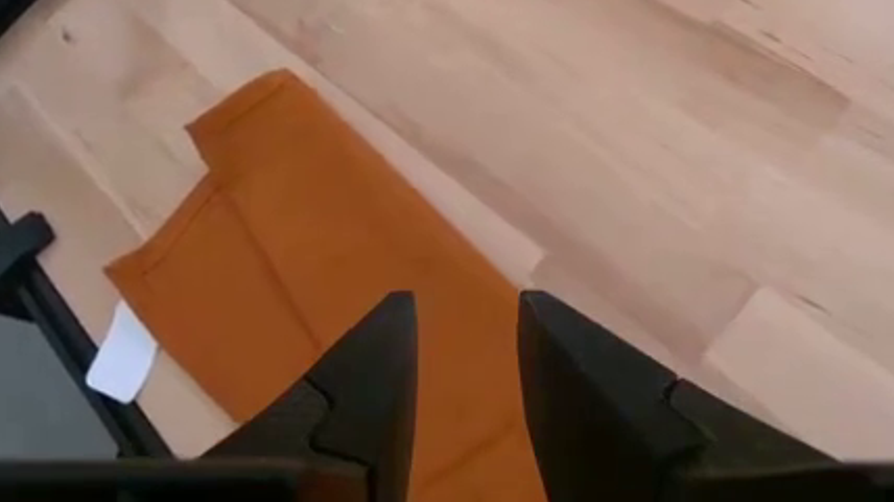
Is the tool tip left of the orange-brown cloth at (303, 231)?
a) No b) Yes
Answer:
a)
If the gripper moves 500 millimetres in the direction it points, is it still short of the orange-brown cloth, or not?
a) No b) Yes
Answer:
a)
